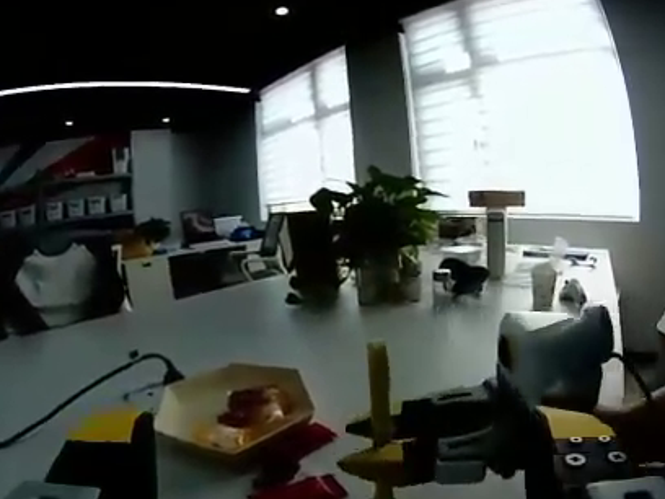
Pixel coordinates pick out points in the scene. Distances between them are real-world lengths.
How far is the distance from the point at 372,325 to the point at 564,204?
6.197 feet

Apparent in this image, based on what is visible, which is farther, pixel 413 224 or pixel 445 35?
pixel 445 35

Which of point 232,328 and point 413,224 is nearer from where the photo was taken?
point 232,328

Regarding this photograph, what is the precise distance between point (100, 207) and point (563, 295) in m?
4.907

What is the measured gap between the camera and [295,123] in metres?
3.611

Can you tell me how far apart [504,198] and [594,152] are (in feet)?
2.796

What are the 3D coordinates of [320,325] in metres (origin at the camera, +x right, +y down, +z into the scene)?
(-0.027, 0.167, 0.746)

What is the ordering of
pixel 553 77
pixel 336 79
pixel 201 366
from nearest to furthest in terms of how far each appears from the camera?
1. pixel 201 366
2. pixel 553 77
3. pixel 336 79

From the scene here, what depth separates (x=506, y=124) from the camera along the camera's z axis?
80.66 inches

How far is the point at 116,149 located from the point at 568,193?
5186 millimetres

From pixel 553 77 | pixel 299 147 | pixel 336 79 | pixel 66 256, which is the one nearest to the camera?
pixel 66 256

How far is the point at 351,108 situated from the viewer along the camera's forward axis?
2.955 metres

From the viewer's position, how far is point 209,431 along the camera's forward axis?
319mm

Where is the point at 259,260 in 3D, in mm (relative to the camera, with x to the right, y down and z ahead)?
(-597, 85, 2780)

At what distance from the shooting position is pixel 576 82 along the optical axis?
63.77 inches

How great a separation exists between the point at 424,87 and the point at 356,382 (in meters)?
2.561

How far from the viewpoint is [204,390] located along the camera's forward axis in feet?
1.451

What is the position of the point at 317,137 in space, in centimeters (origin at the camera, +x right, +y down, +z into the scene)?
(-16.3, -115.3, 341.1)

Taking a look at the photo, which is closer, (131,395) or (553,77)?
(131,395)

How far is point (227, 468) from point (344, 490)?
0.420ft

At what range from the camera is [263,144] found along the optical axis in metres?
4.080

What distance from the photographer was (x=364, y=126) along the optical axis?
113.64 inches

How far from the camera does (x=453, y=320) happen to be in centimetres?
70.1
